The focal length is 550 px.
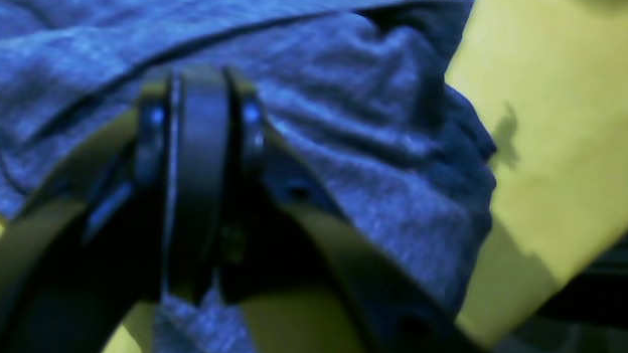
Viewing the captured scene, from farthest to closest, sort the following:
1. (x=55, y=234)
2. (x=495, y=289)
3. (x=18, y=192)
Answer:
(x=495, y=289), (x=18, y=192), (x=55, y=234)

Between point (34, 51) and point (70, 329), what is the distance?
0.126 meters

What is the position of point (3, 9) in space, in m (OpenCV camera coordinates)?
(-0.114, -0.062, 0.181)

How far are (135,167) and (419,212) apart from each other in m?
0.174

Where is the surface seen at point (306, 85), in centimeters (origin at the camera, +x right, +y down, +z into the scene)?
(-0.4, -3.8, 23.0)

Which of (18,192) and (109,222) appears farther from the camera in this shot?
(18,192)

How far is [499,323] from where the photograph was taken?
0.317 m

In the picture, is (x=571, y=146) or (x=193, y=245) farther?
(x=571, y=146)

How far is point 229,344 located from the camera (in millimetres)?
207

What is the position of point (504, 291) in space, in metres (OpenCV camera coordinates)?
(0.098, 0.060, 0.324)

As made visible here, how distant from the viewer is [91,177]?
0.083m

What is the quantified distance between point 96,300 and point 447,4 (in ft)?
0.756

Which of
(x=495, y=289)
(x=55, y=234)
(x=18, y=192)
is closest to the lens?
(x=55, y=234)

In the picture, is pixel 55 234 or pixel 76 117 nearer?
pixel 55 234

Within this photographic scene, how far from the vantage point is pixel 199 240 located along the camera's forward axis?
0.309 feet

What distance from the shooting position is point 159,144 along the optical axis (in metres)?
0.089

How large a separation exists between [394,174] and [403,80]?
0.135ft

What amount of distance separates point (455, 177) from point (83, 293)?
223 millimetres

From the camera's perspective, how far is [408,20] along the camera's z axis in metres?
0.260

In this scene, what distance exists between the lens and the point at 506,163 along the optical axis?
13.53 inches

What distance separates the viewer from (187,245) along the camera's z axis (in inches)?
3.71

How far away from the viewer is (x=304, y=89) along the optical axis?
23.0 centimetres

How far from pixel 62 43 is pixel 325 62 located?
107 mm
